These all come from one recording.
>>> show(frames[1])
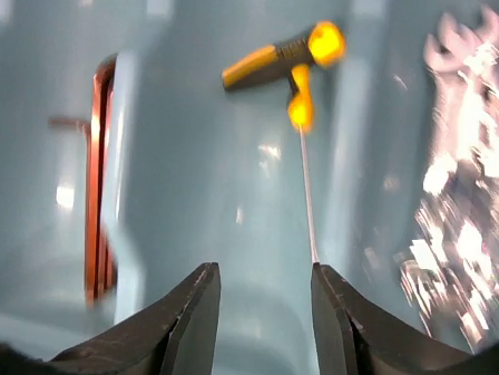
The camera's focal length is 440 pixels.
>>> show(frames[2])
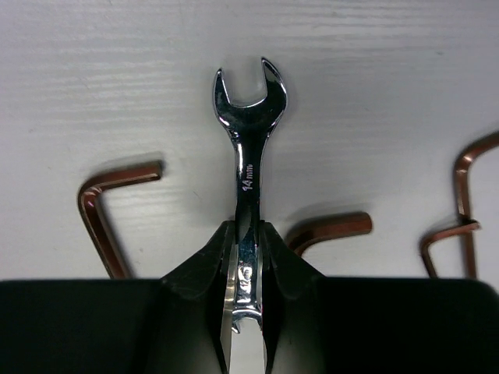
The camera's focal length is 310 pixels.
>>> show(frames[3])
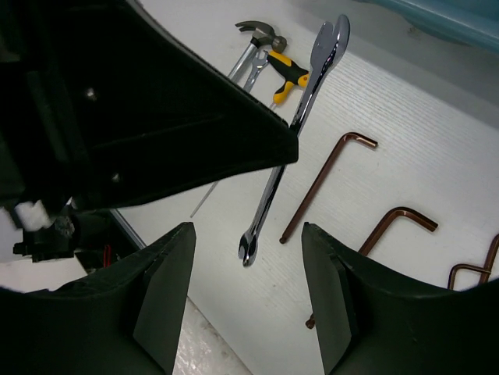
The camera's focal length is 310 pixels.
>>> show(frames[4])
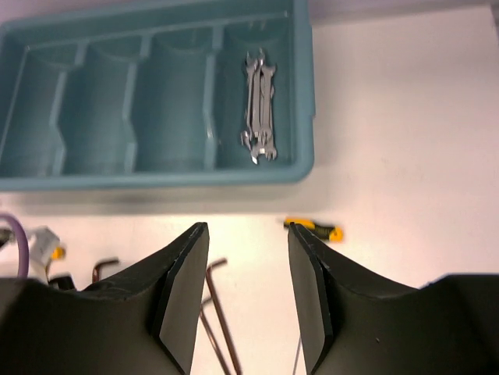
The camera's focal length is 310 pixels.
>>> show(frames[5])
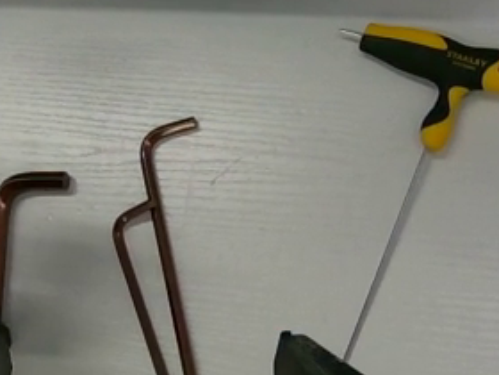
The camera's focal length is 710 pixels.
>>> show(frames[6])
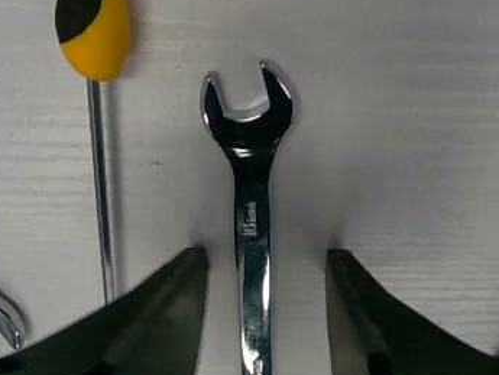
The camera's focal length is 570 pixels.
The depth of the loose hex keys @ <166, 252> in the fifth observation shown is 0.372 meters.
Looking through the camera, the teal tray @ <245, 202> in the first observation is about 0.282 meters away.
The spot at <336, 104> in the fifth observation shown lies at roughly 0.379 meters from the camera.
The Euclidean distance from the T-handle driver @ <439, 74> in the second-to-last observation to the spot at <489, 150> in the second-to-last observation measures 0.044 meters.
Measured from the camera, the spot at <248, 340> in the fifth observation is 0.358 meters away.
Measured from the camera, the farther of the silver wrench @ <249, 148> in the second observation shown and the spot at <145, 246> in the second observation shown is the spot at <145, 246> in the second observation shown.
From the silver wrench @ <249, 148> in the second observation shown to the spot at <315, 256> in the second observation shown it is 0.075 meters.
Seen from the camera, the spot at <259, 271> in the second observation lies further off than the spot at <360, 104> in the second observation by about 0.024 meters.
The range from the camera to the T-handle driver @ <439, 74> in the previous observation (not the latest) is 0.362 meters.
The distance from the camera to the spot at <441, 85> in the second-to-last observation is 0.363 meters.
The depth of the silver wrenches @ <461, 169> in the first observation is 0.244 meters.
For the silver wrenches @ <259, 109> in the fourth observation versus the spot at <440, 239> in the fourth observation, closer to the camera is the spot at <440, 239> in the fourth observation.
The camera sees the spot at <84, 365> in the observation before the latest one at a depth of 0.367 meters.
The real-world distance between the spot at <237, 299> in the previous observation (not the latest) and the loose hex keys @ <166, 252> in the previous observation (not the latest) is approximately 0.045 meters.
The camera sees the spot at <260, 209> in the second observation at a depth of 0.142 meters.
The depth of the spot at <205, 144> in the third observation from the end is 0.420 meters.
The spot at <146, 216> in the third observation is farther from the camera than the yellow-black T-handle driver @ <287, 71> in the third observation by 0.103 meters.
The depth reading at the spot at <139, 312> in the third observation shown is 0.077 meters.
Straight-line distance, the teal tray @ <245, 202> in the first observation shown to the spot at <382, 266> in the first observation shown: 0.093 meters.
